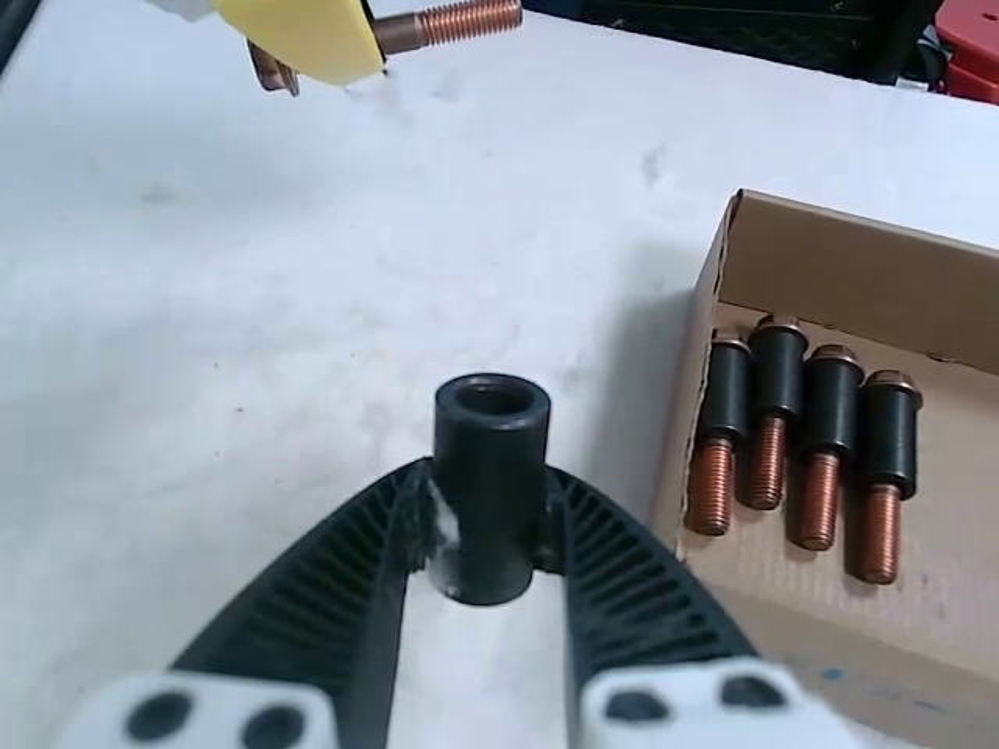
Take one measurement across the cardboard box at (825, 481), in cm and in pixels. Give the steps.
Actual size ≈ 15.1 cm
Edge pixels: (825, 209), (825, 695)
Apparent size = 695 - 209 = 486 px
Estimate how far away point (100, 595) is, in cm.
19.5
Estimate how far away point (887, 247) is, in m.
0.24
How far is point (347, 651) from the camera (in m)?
0.09
